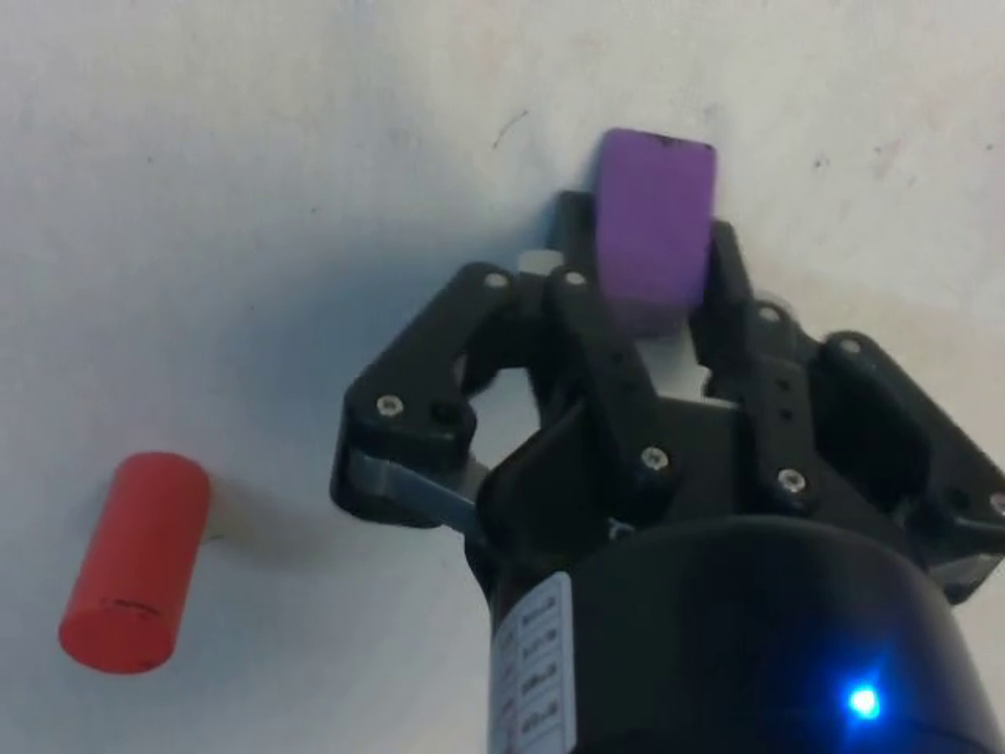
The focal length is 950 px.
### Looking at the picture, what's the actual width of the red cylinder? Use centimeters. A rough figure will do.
About 3 centimetres

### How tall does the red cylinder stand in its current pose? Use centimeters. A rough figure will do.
About 6 centimetres

